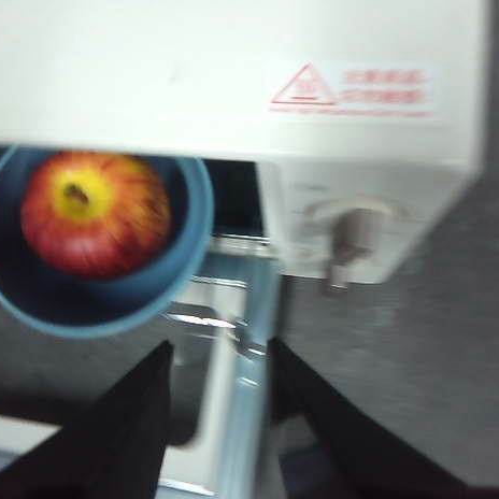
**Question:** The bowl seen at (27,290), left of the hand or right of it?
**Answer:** Left, judging by the image.

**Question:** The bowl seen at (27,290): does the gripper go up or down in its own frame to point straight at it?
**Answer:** You'd move down.

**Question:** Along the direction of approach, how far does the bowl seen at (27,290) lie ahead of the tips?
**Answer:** About 117 millimeters, forward only.

